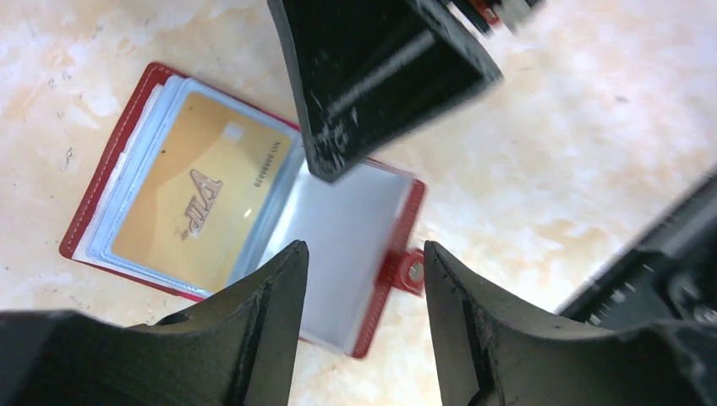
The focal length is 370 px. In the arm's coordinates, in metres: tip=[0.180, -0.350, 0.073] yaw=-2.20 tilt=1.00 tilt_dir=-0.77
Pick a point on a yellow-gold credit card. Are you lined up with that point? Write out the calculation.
Yellow-gold credit card: pixel (199, 199)
Where the gripper would land if lowered straight down: (345, 249)
Error right in the image ~ -0.073 m
Error up in the image ~ 0.025 m
Image right, in the arm's axes = (cos(yaw), sin(yaw)) = (cos(-2.20), sin(-2.20)) = (-0.589, -0.808)
Image up, in the arm's axes = (-sin(yaw), cos(yaw)) = (0.808, -0.589)
Move = error right * image right + error up * image up = -0.073 * (-0.589, -0.808) + 0.025 * (0.808, -0.589) = (0.063, 0.044) m
Target = tip + move = (0.180, -0.350) + (0.063, 0.044) = (0.243, -0.306) m
Distance to move = sqrt(0.063**2 + 0.044**2) = 0.077 m
Lined up (within 0.02 m)? 0.077 >= 0.02, so no
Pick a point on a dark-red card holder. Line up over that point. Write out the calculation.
Dark-red card holder: pixel (127, 144)
Where the gripper would land if lowered straight down: (345, 249)
Error right in the image ~ -0.107 m
Error up in the image ~ 0.051 m
Image right, in the arm's axes = (cos(yaw), sin(yaw)) = (cos(-2.20), sin(-2.20)) = (-0.589, -0.808)
Image up, in the arm's axes = (-sin(yaw), cos(yaw)) = (0.808, -0.589)
Move = error right * image right + error up * image up = -0.107 * (-0.589, -0.808) + 0.051 * (0.808, -0.589) = (0.104, 0.056) m
Target = tip + move = (0.180, -0.350) + (0.104, 0.056) = (0.284, -0.294) m
Distance to move = sqrt(0.104**2 + 0.056**2) = 0.118 m
Lined up to begin with (within 0.02 m)? 0.118 >= 0.02, so no
